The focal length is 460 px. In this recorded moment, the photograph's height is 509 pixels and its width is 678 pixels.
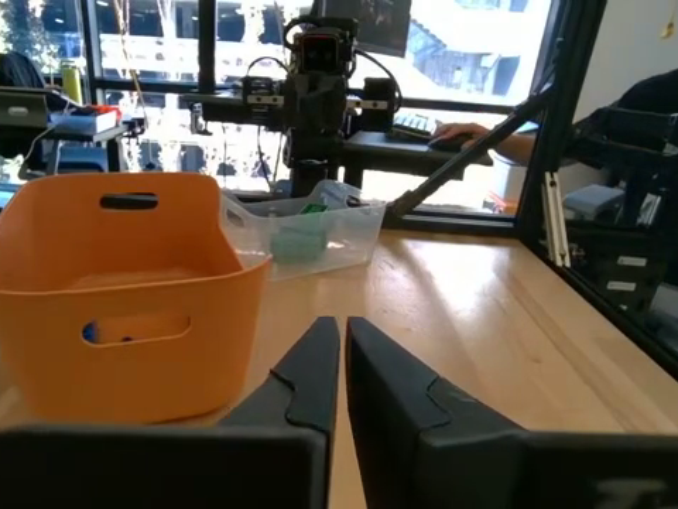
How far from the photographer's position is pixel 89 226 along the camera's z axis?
1.558 feet

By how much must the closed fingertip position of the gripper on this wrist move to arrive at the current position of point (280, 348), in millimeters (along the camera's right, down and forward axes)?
(-58, 71, 327)

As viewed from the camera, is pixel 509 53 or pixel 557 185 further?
pixel 509 53

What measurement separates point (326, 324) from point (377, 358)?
1.8 centimetres

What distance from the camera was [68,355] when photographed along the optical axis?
262 mm

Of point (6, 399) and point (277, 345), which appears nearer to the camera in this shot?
point (6, 399)

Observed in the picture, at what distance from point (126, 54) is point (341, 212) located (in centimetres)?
306.8

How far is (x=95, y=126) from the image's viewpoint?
1.85 meters

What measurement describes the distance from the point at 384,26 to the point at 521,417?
1.20 m

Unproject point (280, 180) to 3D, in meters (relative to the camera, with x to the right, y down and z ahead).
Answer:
(-0.099, -0.122, 0.751)

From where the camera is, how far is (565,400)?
1.359 feet

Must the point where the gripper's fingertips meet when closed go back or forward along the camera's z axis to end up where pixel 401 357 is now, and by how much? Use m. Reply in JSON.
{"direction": "back", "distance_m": 0.027}

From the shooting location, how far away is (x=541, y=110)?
0.72 m

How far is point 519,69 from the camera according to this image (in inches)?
132.09

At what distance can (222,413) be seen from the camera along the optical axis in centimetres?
34.0

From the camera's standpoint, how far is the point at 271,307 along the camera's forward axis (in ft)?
1.65

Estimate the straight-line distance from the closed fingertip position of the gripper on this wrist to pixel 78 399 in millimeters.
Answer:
253

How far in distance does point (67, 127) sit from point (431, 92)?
8.080 feet

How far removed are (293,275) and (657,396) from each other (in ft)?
1.27

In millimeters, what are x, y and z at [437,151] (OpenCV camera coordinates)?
(237, -251, 1149)

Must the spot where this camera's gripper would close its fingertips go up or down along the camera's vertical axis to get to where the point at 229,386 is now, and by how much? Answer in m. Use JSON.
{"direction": "down", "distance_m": 0.078}

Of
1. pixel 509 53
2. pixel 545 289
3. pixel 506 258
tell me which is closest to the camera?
pixel 545 289

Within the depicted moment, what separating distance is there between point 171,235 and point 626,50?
3.44m

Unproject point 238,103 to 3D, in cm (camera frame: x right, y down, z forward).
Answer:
(-26.1, -38.5, 115.3)

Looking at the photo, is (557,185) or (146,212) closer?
(146,212)

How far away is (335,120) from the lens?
1.920ft

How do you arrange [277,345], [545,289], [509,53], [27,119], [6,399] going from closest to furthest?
[6,399]
[277,345]
[545,289]
[27,119]
[509,53]
